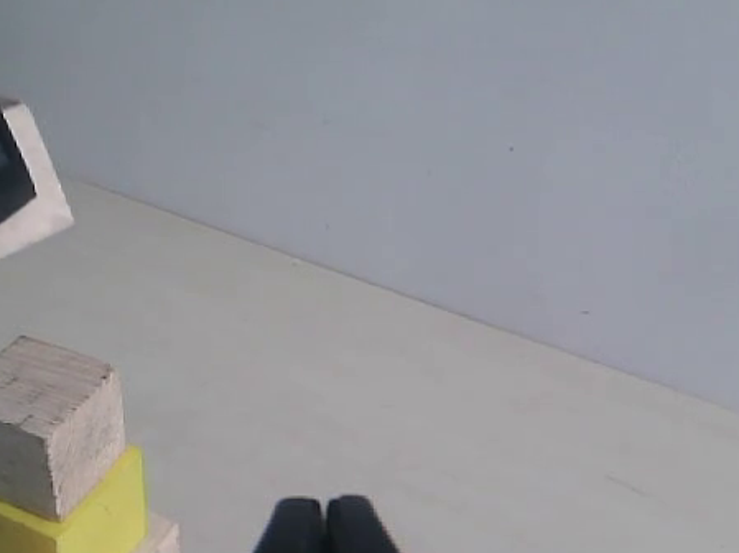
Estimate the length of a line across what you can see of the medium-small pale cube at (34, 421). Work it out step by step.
Real span ~ 6.6 cm
Edge pixels: (3, 498), (65, 349)
Span in the image = sqrt((65 - 3)**2 + (498 - 349)**2) = 161 px
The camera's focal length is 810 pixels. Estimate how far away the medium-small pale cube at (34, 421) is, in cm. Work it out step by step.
Depth = focal length * real span / span in the image = 810 * 6.6 / 161 = 33.2 cm
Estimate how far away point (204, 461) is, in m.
0.57
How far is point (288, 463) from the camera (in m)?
0.57
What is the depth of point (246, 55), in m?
0.74
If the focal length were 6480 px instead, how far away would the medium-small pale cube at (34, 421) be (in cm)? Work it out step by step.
Depth = focal length * real span / span in the image = 6480 * 6.6 / 161 = 265.6 cm
